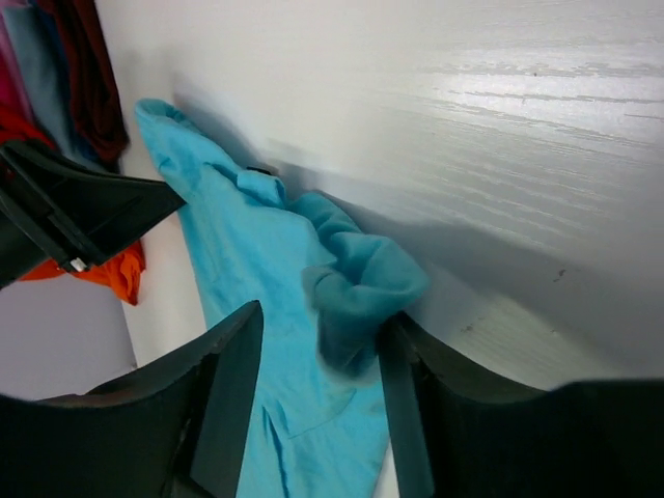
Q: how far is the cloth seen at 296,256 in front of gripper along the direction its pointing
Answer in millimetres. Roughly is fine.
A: 51mm
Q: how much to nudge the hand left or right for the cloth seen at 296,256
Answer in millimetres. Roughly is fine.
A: 14mm to the left
